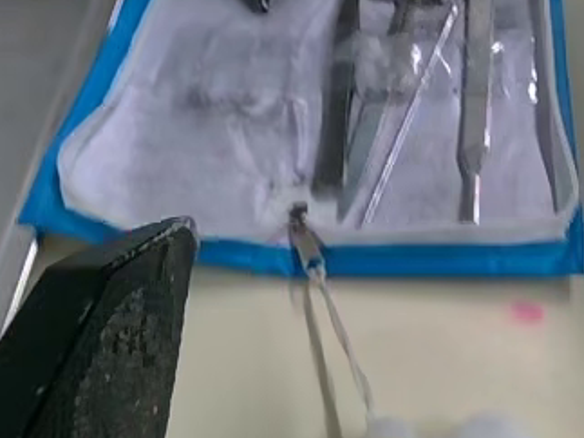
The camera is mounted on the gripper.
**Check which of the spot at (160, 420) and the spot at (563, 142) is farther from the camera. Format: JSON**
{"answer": "spot at (563, 142)"}

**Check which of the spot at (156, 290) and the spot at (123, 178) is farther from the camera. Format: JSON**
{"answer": "spot at (123, 178)"}

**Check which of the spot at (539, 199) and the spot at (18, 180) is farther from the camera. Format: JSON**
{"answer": "spot at (18, 180)"}

